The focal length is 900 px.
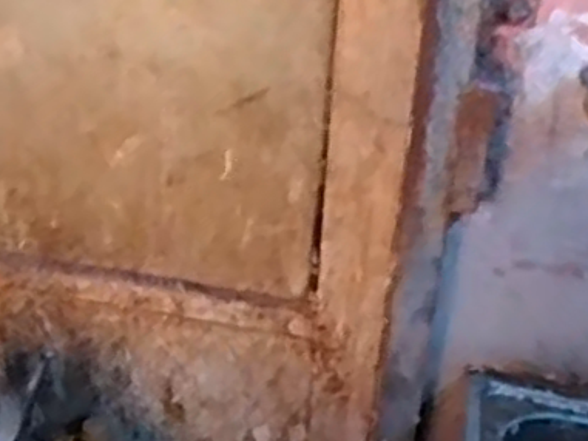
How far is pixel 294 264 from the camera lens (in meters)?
1.174

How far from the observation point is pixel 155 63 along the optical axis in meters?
1.071

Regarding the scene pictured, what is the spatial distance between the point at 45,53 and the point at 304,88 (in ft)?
1.028

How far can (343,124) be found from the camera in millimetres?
1054

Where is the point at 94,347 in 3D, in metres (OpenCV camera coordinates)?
(-0.303, 0.194, 1.340)

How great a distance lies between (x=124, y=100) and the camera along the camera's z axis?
3.571 ft

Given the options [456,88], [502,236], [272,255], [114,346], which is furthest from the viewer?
[114,346]

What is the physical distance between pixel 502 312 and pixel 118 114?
0.506 m

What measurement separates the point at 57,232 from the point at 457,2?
25.81 inches

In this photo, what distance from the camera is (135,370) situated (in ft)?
4.458

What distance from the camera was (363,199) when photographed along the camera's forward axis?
1.081 m

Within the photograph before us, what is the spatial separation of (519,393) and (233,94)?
480mm

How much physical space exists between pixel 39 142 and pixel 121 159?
116 millimetres

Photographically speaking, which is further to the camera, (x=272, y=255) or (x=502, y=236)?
(x=272, y=255)

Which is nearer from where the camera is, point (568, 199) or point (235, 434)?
point (568, 199)

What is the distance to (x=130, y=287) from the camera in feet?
4.117

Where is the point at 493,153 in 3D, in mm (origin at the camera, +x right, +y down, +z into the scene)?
(194, -66, 930)

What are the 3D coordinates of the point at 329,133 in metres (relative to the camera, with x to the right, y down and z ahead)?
(0.039, -0.101, 1.067)

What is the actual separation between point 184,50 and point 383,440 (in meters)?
0.531

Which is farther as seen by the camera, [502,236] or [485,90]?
[502,236]

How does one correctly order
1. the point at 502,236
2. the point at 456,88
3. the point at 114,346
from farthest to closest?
the point at 114,346
the point at 502,236
the point at 456,88

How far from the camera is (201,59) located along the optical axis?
106.4 cm

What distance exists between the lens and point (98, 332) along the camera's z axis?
132.0 cm
